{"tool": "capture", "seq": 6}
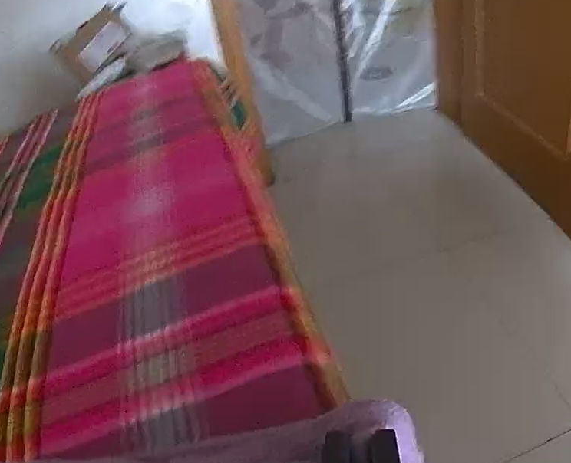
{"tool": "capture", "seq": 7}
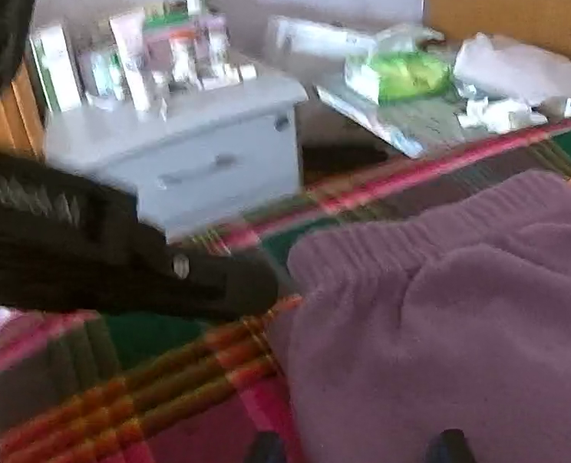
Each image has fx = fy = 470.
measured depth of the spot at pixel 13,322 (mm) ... 195
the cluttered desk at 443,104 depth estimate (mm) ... 644
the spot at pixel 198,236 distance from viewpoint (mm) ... 221
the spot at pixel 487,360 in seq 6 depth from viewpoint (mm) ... 916
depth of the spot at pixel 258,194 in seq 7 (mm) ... 786
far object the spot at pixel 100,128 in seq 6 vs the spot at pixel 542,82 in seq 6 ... spot at pixel 542,82 in seq 6
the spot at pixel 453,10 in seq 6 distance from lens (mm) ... 1501
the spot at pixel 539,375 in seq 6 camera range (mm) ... 850
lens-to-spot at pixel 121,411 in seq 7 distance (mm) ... 150
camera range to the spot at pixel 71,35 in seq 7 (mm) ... 925
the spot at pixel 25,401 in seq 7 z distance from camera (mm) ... 158
